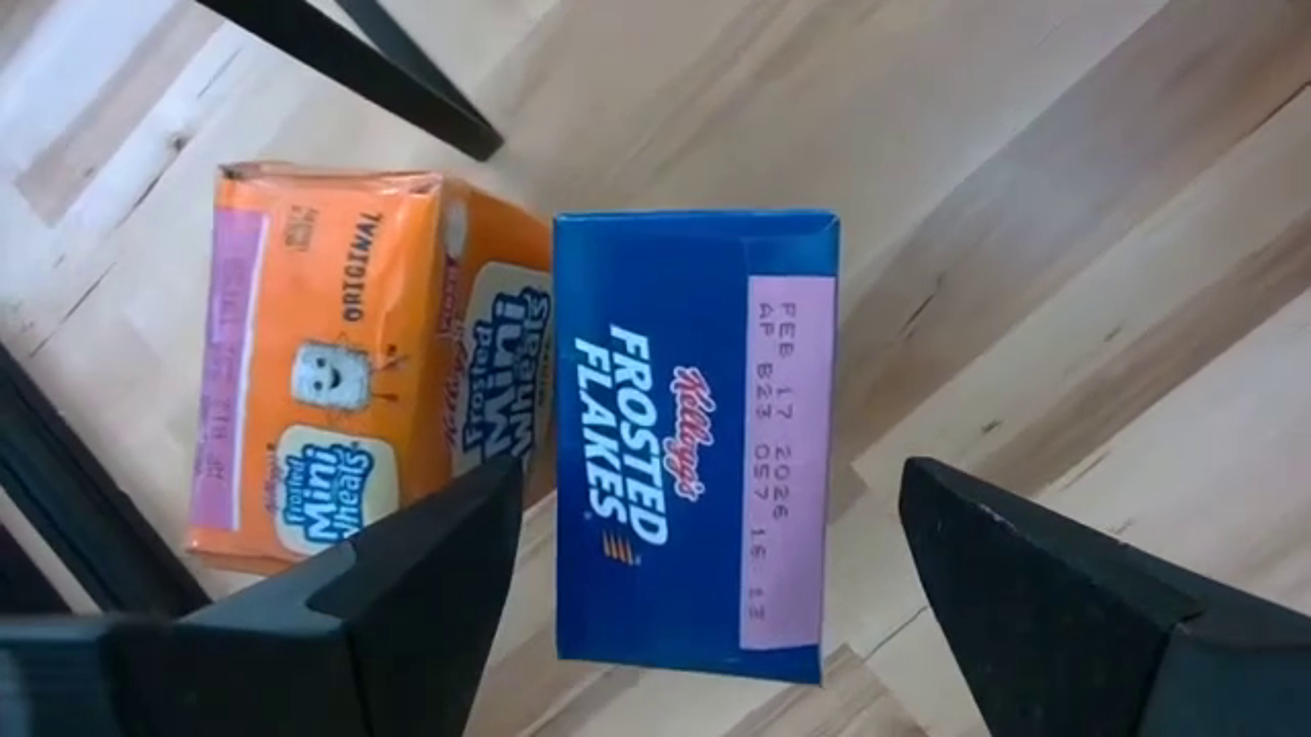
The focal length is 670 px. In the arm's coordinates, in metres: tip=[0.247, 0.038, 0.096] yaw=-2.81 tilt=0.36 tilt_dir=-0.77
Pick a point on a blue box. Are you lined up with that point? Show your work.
Blue box: pixel (693, 289)
Spot straight below the gripper: (721, 489)
Error right in the picture ~ -0.003 m
Error up in the picture ~ 0.032 m
Picture right, in the arm's axes = (cos(yaw), sin(yaw)) = (cos(-2.81), sin(-2.81)) = (-0.946, -0.326)
Picture up, in the arm's axes = (-sin(yaw), cos(yaw)) = (0.326, -0.946)
Move = error right * picture right + error up * picture up = -0.003 * (-0.946, -0.326) + 0.032 * (0.326, -0.946) = (0.013, -0.029) m
Target = tip + move = (0.247, 0.038) + (0.013, -0.029) = (0.260, 0.009) m
Length of the move = sqrt(0.013**2 + (-0.029)**2) = 0.032 m
Lined up (within 0.02 m)? 0.032 >= 0.02, so no
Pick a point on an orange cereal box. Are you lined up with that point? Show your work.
Orange cereal box: pixel (379, 324)
Spot straight below the gripper: (721, 489)
Error right in the picture ~ -0.053 m
Error up in the picture ~ 0.028 m
Picture right, in the arm's axes = (cos(yaw), sin(yaw)) = (cos(-2.81), sin(-2.81)) = (-0.946, -0.326)
Picture up, in the arm's axes = (-sin(yaw), cos(yaw)) = (0.326, -0.946)
Move = error right * picture right + error up * picture up = -0.053 * (-0.946, -0.326) + 0.028 * (0.326, -0.946) = (0.059, -0.009) m
Target = tip + move = (0.247, 0.038) + (0.059, -0.009) = (0.306, 0.029) m
Length of the move = sqrt(0.059**2 + (-0.009)**2) = 0.060 m
Lined up (within 0.02 m)? 0.060 >= 0.02, so no
